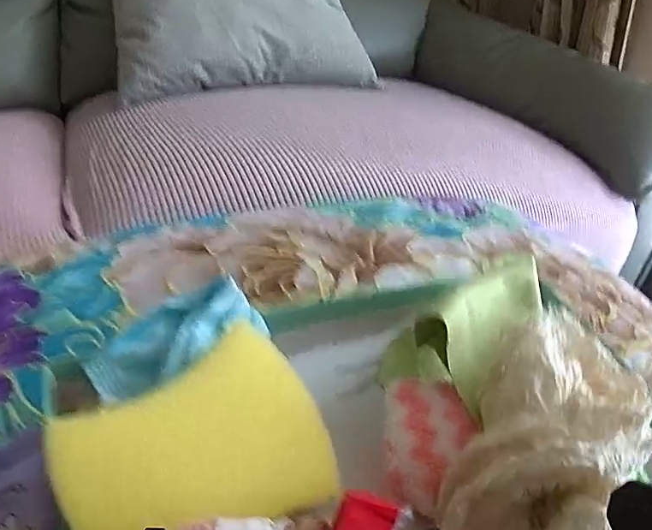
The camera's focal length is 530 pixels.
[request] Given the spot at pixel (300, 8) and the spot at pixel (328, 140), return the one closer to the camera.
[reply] The spot at pixel (328, 140)
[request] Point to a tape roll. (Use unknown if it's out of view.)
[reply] unknown
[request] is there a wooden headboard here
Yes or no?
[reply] No
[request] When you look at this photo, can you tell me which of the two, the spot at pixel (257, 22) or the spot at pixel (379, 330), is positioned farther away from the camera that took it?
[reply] The spot at pixel (257, 22)
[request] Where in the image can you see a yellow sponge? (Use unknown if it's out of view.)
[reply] (194, 435)
